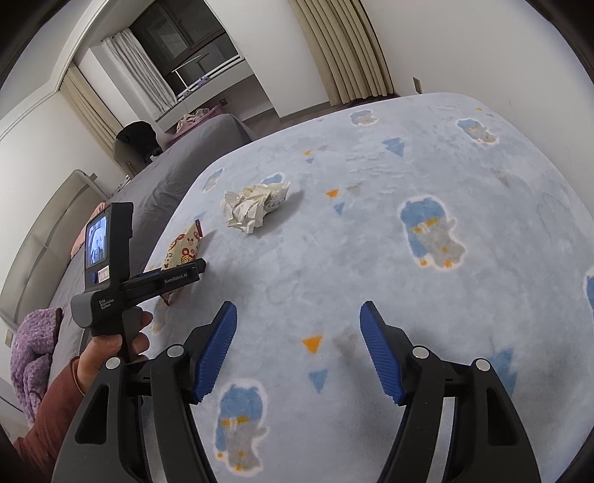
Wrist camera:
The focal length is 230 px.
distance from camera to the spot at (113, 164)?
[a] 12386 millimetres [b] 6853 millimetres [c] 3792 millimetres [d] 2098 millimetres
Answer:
d
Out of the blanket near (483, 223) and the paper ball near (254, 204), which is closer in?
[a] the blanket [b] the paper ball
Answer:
a
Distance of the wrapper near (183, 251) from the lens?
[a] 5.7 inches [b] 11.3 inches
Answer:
b
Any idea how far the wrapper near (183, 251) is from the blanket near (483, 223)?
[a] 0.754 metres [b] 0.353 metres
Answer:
b
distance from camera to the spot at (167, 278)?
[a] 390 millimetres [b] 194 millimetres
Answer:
b
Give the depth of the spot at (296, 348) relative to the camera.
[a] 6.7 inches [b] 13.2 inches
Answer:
a
